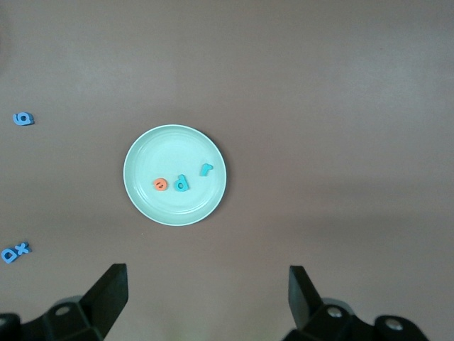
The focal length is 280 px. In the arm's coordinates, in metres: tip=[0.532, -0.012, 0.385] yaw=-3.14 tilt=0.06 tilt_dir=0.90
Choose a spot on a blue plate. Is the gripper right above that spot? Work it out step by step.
Blue plate: at (172, 150)
Spot straight below the gripper: (229, 169)
Offset right in the picture ≈ -0.110 m
Offset up in the picture ≈ 0.038 m
Picture right, in the arm's axes = (cos(yaw), sin(yaw)) = (cos(-3.14), sin(-3.14)) = (-1.000, -0.002)
Picture up, in the arm's axes = (-sin(yaw), cos(yaw)) = (0.002, -1.000)
Move = offset right * picture right + offset up * picture up = -0.110 * (-1.000, -0.002) + 0.038 * (0.002, -1.000) = (0.110, -0.038) m
New position = tip + move = (0.532, -0.012) + (0.110, -0.038) = (0.642, -0.050) m
Distance to move = sqrt(0.110^2 + (-0.038)^2) = 0.116 m
Lined up (within 0.02 m)? 0.116 >= 0.02, so no
